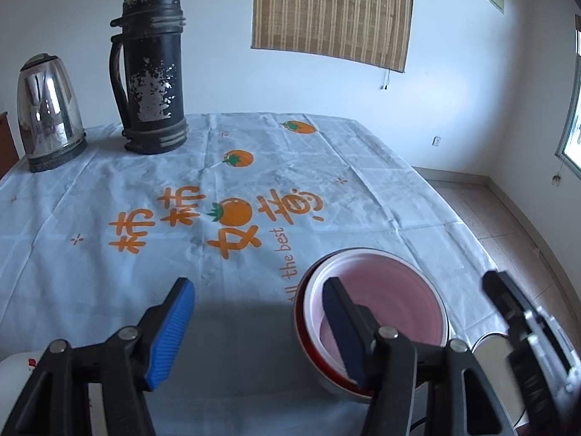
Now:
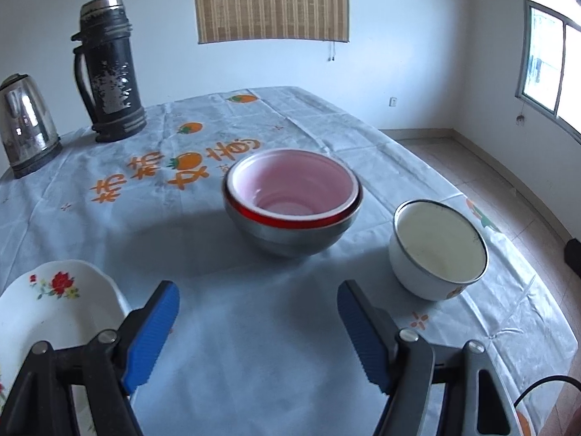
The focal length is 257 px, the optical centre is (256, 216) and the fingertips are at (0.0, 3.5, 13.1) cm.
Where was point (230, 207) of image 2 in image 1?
[298, 339]
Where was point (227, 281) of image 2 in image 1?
[275, 408]
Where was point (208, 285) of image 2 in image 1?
[251, 410]
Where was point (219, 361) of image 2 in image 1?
out of view
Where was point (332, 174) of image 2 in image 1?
[417, 296]
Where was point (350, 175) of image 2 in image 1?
[438, 303]
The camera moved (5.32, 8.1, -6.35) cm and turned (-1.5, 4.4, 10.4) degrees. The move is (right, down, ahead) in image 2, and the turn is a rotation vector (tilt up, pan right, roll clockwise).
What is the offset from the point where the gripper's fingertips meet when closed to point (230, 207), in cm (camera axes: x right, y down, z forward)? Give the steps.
Match in image 1: (298, 339)
Lens distortion: too large to triangulate
Estimated depth ~ 20.9 cm
Right of the camera = (x - centre x) * depth / focal length = (230 - 256) * 20.9 / 257 = -2.1 cm
Down from the camera = (y - centre y) * depth / focal length = (207 - 216) * 20.9 / 257 = -0.7 cm
From the fingertips = (right, down, depth) - fingertips = (-2.1, -0.7, 20.9) - (0.0, 3.5, 13.1) = (-2.1, -4.2, 7.8) cm
Is that point where the fingertips would close? no
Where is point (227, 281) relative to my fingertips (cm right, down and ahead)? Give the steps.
Match in image 1: (275, 408)
Lens distortion: too large to triangulate
Estimated depth ~ 22.2 cm
Right of the camera = (x - centre x) * depth / focal length = (227 - 256) * 22.2 / 257 = -2.5 cm
Down from the camera = (y - centre y) * depth / focal length = (281 - 216) * 22.2 / 257 = 5.6 cm
From the fingertips = (right, down, depth) - fingertips = (-2.5, 5.6, 22.2) - (0.0, 3.5, 13.1) = (-2.5, 2.1, 9.1) cm
Is that point where the fingertips would close? no
